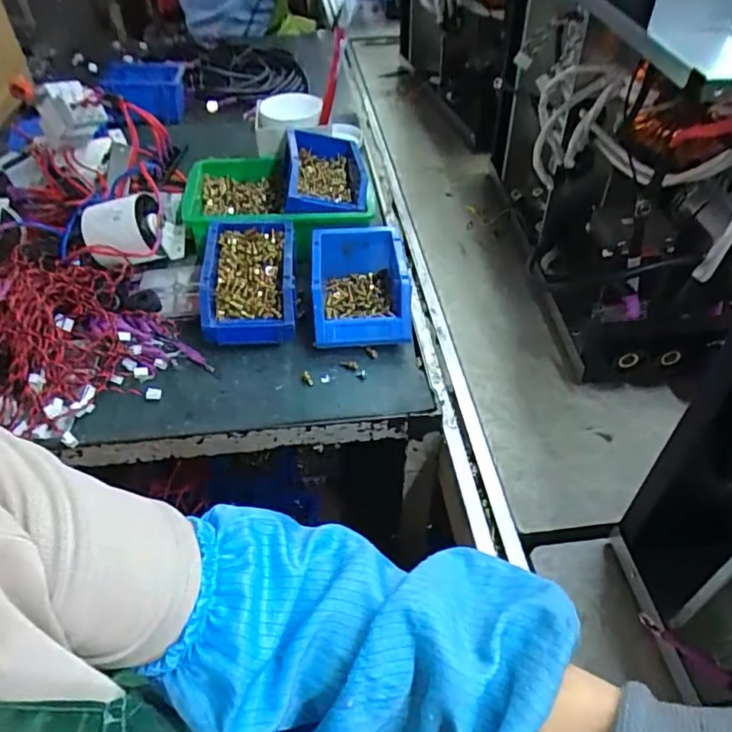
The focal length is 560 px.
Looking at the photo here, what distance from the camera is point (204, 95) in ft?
3.67

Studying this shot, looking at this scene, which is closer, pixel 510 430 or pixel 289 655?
pixel 289 655

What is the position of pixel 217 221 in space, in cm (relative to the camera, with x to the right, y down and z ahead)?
(-18.2, -17.7, 68.2)

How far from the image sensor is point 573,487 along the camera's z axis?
54.3 cm

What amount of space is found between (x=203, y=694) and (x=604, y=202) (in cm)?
66.9

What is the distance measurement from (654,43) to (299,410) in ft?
1.53

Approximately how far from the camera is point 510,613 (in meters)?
0.27

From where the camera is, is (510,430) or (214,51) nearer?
(510,430)

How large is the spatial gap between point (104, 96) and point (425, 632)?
78.9 cm

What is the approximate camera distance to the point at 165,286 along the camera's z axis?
0.69 meters

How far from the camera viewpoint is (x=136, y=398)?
22.84 inches

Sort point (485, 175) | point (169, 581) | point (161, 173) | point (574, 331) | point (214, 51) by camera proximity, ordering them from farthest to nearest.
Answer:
point (214, 51), point (485, 175), point (161, 173), point (574, 331), point (169, 581)

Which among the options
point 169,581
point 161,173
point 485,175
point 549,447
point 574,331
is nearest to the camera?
point 169,581

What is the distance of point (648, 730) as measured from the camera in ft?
0.75

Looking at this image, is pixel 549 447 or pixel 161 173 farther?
pixel 161 173

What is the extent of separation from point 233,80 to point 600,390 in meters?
0.92

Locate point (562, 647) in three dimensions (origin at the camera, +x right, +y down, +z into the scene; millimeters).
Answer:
(87, 125, 247)

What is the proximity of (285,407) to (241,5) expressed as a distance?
1029mm

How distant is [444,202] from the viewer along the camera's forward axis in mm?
946

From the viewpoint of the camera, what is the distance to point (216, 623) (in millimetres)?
262

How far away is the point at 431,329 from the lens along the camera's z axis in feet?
2.29

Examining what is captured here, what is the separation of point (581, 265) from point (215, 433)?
1.514ft

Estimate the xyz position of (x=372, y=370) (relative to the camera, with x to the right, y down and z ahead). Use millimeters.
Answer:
(7, 5, 625)
